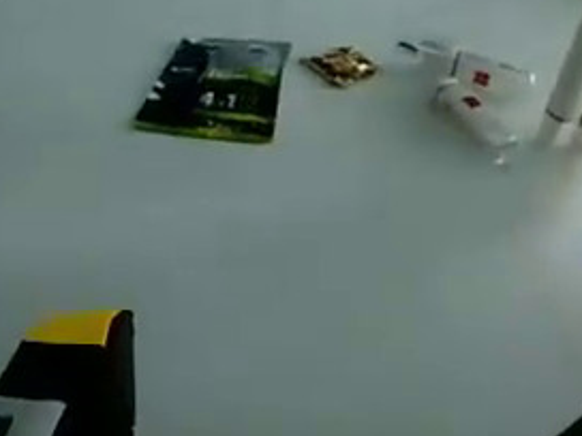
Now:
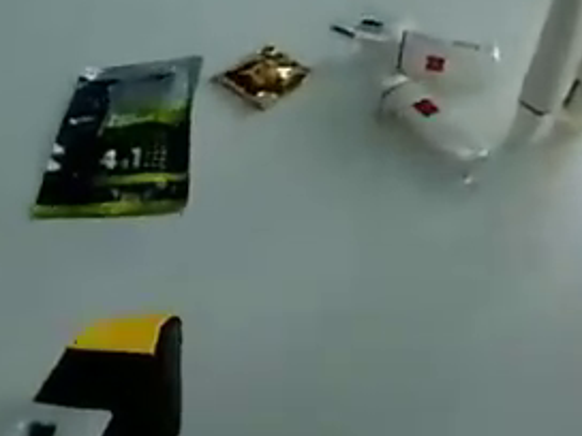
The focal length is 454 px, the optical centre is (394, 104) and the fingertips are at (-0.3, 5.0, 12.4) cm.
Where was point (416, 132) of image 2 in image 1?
[462, 120]
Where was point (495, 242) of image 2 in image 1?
[516, 206]
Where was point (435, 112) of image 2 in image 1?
[478, 105]
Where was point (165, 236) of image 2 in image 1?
[250, 160]
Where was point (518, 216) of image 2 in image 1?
[536, 192]
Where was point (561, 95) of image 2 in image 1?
[579, 109]
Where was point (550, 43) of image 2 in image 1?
[572, 67]
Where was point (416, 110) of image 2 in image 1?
[463, 102]
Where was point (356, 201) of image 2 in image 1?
[409, 161]
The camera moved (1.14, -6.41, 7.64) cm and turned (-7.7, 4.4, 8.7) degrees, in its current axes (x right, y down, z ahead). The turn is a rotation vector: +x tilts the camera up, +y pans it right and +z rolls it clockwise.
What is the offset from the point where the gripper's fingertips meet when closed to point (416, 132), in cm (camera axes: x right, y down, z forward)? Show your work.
In image 1: (462, 120)
Lens distortion: small
With the camera's turn undone = (462, 120) rotated by (7.7, -4.4, -8.7) degrees = (424, 51)
Shift in y = 51 − 132 = -81 px
Pixels from centre = 51 − 104 = -53 px
Depth = (focal length × move down − pixels from centre × move ahead) ÷ shift = (454 × (-6.41) − (-53) × 7.64) ÷ (-81) = (-2910.14 − (-404.92)) ÷ (-81) = -2505.22 ÷ (-81) = 30.9 cm
Right of the camera = (x − centre x) × depth ÷ focal length = (416 − 394) × 30.9 ÷ 454 = 1.5 cm
Down from the camera = (y − centre y) × depth ÷ focal length = (132 − 104) × 30.9 ÷ 454 = 1.9 cm
From the fingertips = (right, down, depth) − fingertips = (1.5, 1.9, 30.9) − (-0.3, 5.0, 12.4) = (1.8, -3.1, 18.5) cm
Between the fingers? no
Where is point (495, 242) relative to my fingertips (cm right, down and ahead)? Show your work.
In image 1: (516, 206)
Lens distortion: small
With the camera's turn undone = (516, 206) rotated by (7.7, -4.4, -8.7) degrees = (486, 126)
Shift in y = 126 − 242 = -116 px
Pixels from centre = 126 − 104 = 22 px
Depth = (focal length × move down − pixels from centre × move ahead) ÷ shift = (454 × (-6.41) − 22 × 7.64) ÷ (-116) = (-2910.14 − 168.08) ÷ (-116) = -3078.22 ÷ (-116) = 26.5 cm
Right of the camera ≈ 6.2 cm
Down from the camera ≈ 8.5 cm
From the fingertips = (right, down, depth) − fingertips = (6.2, 8.5, 26.5) − (-0.3, 5.0, 12.4) = (6.5, 3.5, 14.1) cm
Between the fingers? no
